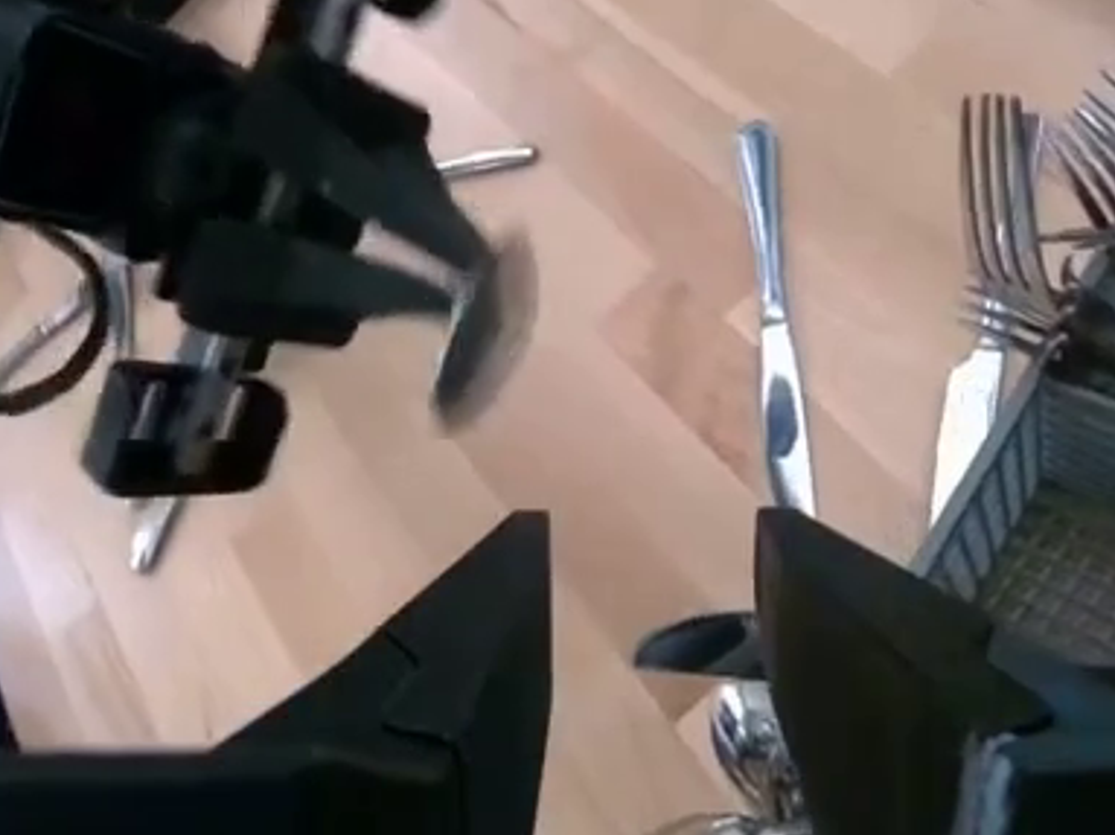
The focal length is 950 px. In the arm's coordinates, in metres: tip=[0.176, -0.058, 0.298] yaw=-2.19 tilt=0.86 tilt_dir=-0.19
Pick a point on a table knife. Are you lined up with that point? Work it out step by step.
Table knife: at (770, 350)
Where the gripper would land if it went straight down: (942, 728)
Error right in the picture ≈ -0.051 m
Error up in the picture ≈ 0.166 m
Picture right, in the arm's axes = (cos(yaw), sin(yaw)) = (cos(-2.19), sin(-2.19)) = (-0.580, -0.814)
Picture up, in the arm's axes = (-sin(yaw), cos(yaw)) = (0.814, -0.580)
Move = error right * picture right + error up * picture up = -0.051 * (-0.580, -0.814) + 0.166 * (0.814, -0.580) = (0.165, -0.055) m
Target = tip + move = (0.176, -0.058) + (0.165, -0.055) = (0.341, -0.113) m
Distance to move = sqrt(0.165^2 + (-0.055)^2) = 0.174 m
Lined up (within 0.02 m)? 0.174 >= 0.02, so no
